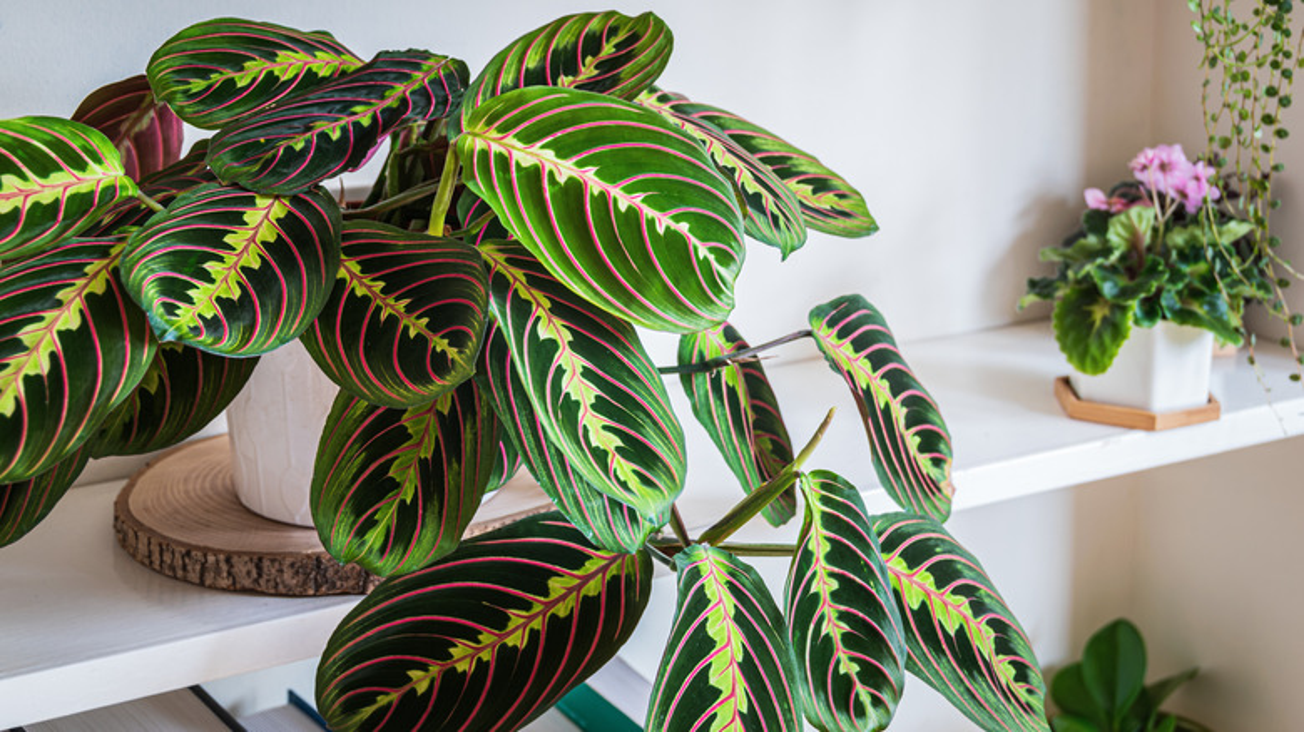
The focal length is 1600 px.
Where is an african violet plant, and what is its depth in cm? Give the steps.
Location: (1151, 263)
Edges: (1054, 323), (1234, 213)
Size in the image = √((1234 − 1054)² + (323 − 213)²) = 211 px
Actual size ≈ 14.8 cm
Distance from the camera = focal length × actual size ÷ size in the image = 1600 × 14.8 ÷ 211 = 112.2 cm
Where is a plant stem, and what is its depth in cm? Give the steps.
Location: (731, 356)
Edges: (657, 371), (809, 333)
Size in the image = √((809 − 657)² + (371 − 333)²) = 157 px
Actual size ≈ 8.1 cm
Distance from the camera = focal length × actual size ÷ size in the image = 1600 × 8.1 ÷ 157 = 82.5 cm
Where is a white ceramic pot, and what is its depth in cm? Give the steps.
Location: (280, 433)
Edges: (268, 517), (293, 341)
Size in the image = √((293 − 268)² + (517 − 341)²) = 178 px
Actual size ≈ 9.2 cm
Distance from the camera = focal length × actual size ÷ size in the image = 1600 × 9.2 ÷ 178 = 82.7 cm
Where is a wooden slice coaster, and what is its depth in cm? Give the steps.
Location: (248, 542)
Edges: (114, 522), (549, 508)
Size in the image = √((549 − 114)² + (522 − 508)²) = 435 px
Actual size ≈ 23.1 cm
Distance from the camera = focal length × actual size ÷ size in the image = 1600 × 23.1 ÷ 435 = 85.0 cm
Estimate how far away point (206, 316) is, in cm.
61.1
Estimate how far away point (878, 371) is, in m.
0.816
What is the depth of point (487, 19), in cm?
106.2
